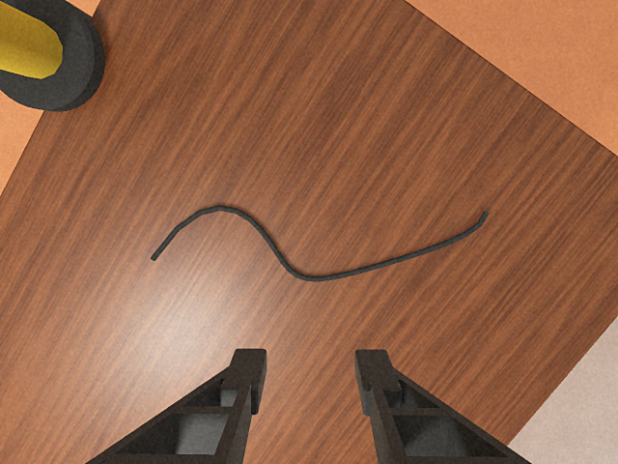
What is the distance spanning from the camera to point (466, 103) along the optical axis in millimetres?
340

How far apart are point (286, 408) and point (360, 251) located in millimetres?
172

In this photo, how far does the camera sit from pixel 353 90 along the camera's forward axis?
339mm

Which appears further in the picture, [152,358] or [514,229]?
[152,358]

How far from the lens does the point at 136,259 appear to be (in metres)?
0.367

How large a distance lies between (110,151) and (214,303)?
0.162 metres

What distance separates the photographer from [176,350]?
0.384 meters

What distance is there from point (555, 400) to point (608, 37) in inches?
37.08

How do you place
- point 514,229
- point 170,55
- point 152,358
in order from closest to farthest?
1. point 170,55
2. point 514,229
3. point 152,358

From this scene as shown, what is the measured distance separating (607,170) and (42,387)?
1.830 feet

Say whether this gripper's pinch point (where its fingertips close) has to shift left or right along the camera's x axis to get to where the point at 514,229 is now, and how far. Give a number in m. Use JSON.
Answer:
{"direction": "right", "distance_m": 0.182}

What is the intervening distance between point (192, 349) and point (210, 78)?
246 mm

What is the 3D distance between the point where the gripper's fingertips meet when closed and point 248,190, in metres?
0.261

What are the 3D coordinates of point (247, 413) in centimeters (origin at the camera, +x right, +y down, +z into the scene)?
(-1.3, 3.9, 8.7)

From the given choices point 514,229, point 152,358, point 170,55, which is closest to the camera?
point 170,55

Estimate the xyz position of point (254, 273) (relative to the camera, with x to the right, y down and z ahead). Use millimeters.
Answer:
(-50, 38, 369)

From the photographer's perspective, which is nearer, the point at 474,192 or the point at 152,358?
the point at 474,192

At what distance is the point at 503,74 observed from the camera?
33.6cm

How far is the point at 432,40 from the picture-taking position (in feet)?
1.086

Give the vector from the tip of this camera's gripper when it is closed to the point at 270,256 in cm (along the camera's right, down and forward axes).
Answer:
(-3.5, -1.3, 25.6)

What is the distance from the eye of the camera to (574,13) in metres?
1.032

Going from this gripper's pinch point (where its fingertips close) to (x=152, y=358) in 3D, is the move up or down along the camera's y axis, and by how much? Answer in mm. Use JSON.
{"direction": "down", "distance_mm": 85}

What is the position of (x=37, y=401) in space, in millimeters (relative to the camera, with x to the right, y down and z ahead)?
(-266, 166, 395)

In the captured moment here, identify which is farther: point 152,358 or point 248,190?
point 152,358

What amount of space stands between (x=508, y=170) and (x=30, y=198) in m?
0.421

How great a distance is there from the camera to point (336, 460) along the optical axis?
404 millimetres

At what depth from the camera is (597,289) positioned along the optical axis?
36.9 centimetres
